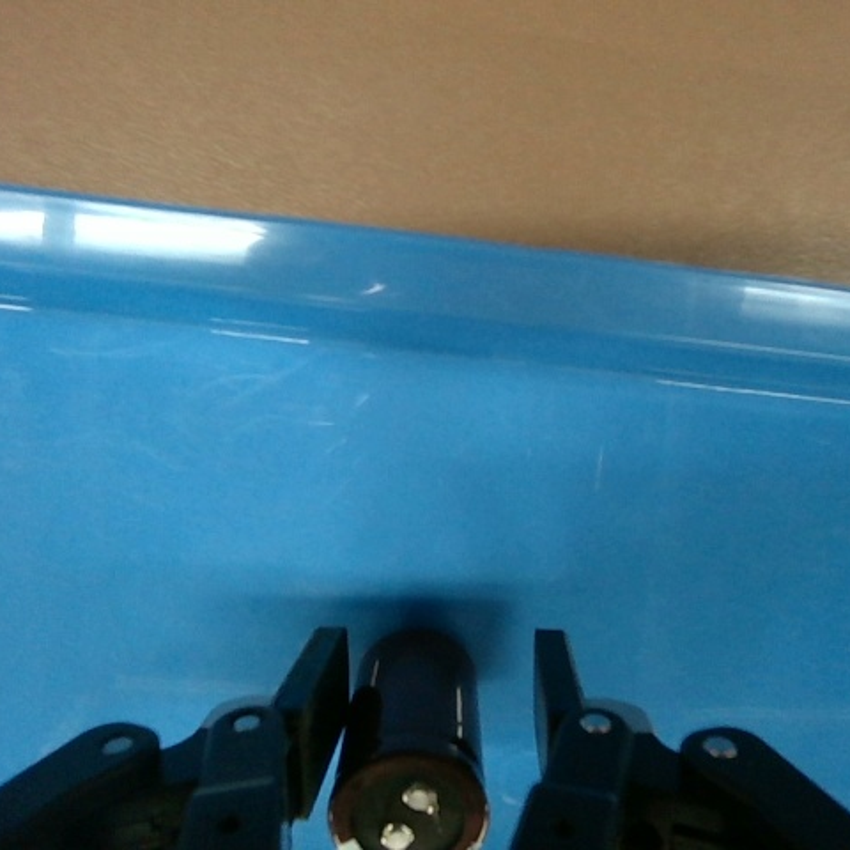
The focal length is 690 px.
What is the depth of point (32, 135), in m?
0.140
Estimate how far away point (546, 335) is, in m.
0.142
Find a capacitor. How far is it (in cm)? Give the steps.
Location: (413, 719)
Opposite edges: (344, 739), (479, 739)
Span in the image = 479 - 344 = 135 px
Real span ≈ 2.5 cm
Depth = focal length · real span / span in the image = 690 · 2.5 / 135 = 12.8 cm
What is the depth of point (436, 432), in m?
0.157
